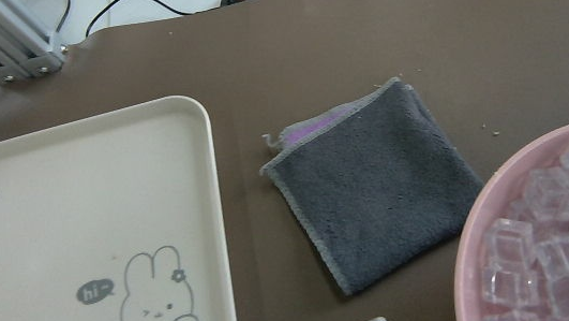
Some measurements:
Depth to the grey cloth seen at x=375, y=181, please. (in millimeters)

359

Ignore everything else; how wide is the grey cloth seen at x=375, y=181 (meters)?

0.120

